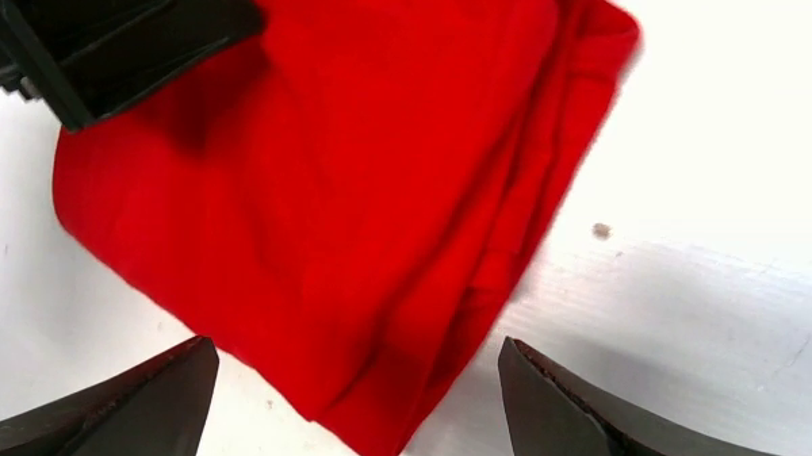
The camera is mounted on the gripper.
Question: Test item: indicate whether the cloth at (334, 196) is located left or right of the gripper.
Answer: Pretty sure it's left.

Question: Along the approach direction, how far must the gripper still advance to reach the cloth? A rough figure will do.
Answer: 0.08 m in the pointing direction.

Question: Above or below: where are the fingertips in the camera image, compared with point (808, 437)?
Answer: In the camera image, the fingertips are above point (808, 437).

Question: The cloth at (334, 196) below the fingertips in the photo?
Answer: No.

